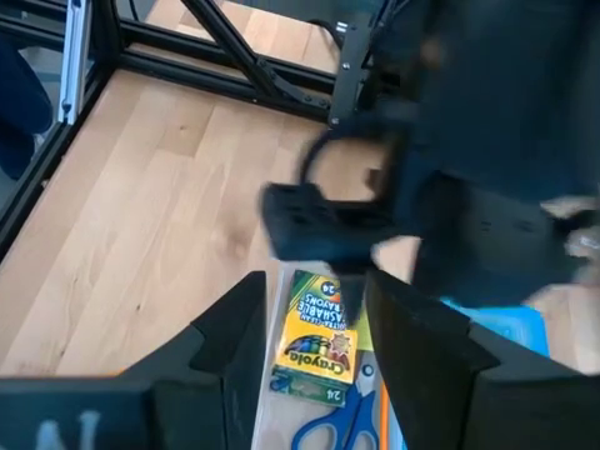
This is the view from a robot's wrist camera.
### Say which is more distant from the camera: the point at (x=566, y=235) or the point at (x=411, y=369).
the point at (x=566, y=235)

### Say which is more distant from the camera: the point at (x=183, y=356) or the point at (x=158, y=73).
the point at (x=158, y=73)

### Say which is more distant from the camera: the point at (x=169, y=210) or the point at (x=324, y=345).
the point at (x=169, y=210)

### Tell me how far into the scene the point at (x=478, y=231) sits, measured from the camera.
around 17.5 centimeters

